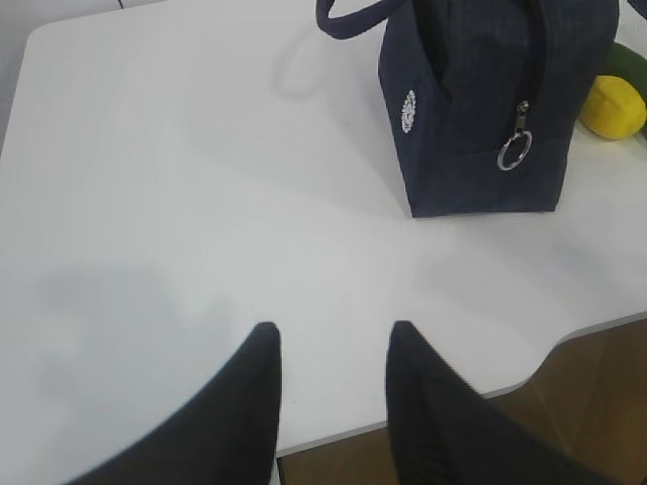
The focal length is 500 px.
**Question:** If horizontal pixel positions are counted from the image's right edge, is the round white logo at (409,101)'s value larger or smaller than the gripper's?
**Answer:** smaller

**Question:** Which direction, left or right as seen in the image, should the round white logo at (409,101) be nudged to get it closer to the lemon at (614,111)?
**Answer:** right

